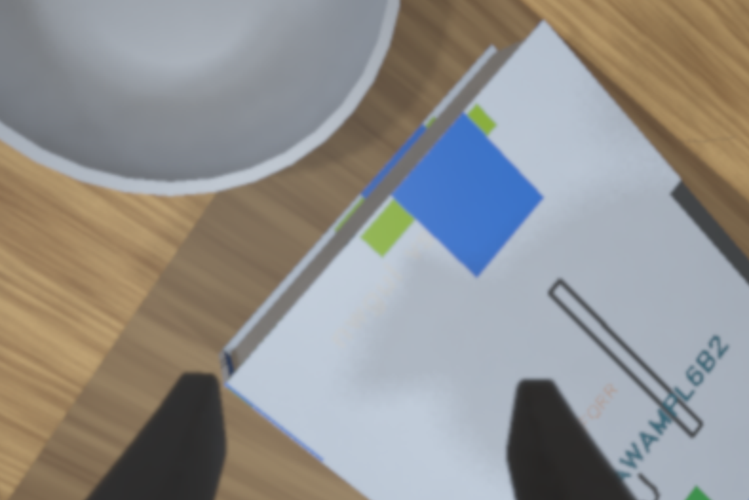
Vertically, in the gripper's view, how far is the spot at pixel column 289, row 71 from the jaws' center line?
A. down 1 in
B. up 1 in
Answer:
B.
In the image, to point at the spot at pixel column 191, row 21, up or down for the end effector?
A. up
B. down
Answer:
A.
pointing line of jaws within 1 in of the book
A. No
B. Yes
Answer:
A.
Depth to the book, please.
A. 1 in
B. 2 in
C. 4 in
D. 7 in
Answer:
D.
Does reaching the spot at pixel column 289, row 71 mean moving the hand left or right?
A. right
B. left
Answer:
B.
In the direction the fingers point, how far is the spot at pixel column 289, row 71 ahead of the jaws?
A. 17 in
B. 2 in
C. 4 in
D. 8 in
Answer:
C.
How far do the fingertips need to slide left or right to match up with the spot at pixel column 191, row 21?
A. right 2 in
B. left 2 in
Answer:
B.
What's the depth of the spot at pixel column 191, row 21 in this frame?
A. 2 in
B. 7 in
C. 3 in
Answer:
B.
